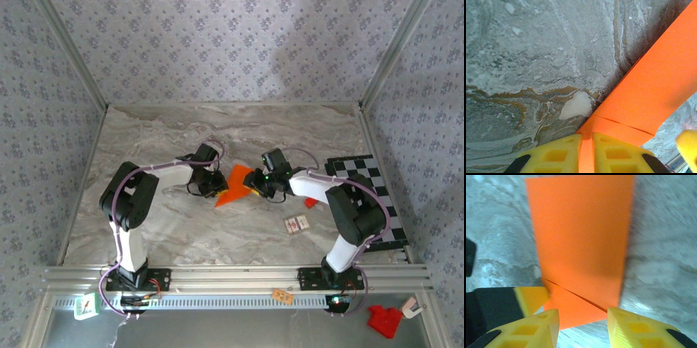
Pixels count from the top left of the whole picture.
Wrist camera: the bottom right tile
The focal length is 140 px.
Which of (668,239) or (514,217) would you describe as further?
(514,217)

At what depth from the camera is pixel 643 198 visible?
0.080 meters

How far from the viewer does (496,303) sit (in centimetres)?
12.8

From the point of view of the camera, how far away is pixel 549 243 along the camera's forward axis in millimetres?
143

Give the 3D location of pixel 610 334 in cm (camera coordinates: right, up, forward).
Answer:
(1.8, -4.6, 8.7)

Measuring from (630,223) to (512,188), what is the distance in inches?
5.70

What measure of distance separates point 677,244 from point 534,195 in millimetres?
129

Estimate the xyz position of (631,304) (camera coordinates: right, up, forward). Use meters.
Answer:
(0.036, -0.031, 0.104)

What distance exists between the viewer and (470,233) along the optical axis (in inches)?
12.47

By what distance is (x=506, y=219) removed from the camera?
0.629 ft

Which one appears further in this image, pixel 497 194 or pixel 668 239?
pixel 497 194

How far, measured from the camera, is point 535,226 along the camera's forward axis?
0.151 metres

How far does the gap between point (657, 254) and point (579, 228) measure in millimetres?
60

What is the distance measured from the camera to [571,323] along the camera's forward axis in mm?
156

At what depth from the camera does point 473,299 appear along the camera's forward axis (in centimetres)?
12.7

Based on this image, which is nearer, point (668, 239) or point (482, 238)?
point (668, 239)

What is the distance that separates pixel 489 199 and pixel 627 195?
0.212 m
